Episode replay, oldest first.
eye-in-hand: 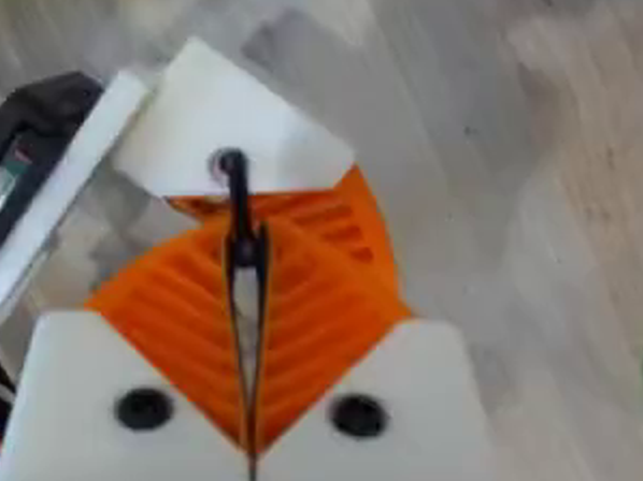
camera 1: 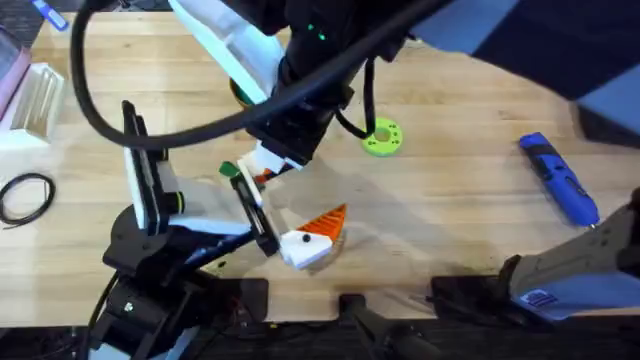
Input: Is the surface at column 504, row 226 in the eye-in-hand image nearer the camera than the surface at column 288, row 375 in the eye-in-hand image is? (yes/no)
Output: no
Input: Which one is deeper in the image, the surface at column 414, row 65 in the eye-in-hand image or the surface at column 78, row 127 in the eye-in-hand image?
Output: the surface at column 414, row 65 in the eye-in-hand image
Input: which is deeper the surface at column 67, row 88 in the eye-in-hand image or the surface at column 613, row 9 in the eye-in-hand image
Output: the surface at column 613, row 9 in the eye-in-hand image
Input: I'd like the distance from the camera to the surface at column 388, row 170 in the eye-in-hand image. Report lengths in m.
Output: 0.375 m
